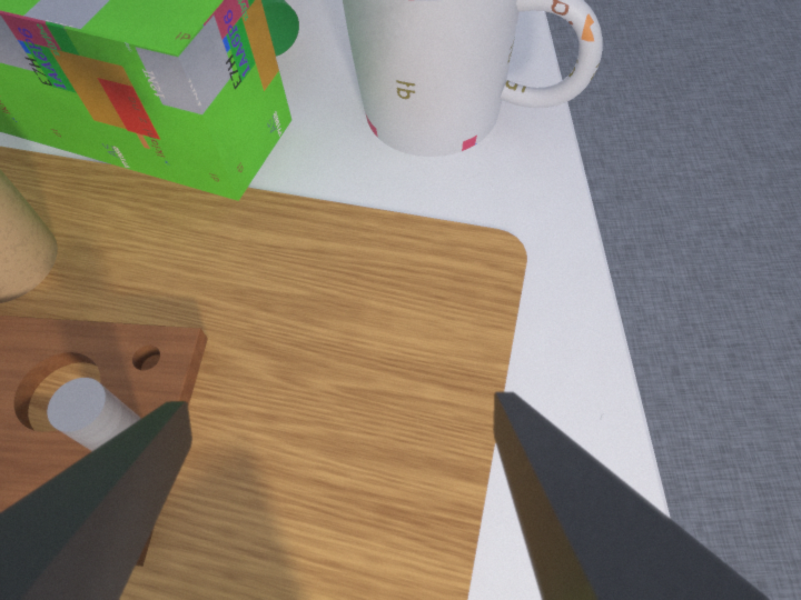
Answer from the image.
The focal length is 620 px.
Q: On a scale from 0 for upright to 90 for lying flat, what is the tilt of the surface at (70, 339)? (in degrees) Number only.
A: 90
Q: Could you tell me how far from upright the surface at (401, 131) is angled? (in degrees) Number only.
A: 5
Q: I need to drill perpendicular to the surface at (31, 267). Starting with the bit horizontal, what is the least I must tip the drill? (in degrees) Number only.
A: 3
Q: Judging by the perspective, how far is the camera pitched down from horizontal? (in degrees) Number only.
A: 59
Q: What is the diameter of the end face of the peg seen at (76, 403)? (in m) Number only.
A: 0.019
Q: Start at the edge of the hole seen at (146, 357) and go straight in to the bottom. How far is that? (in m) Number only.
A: 0.009
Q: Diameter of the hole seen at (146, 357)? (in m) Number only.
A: 0.012
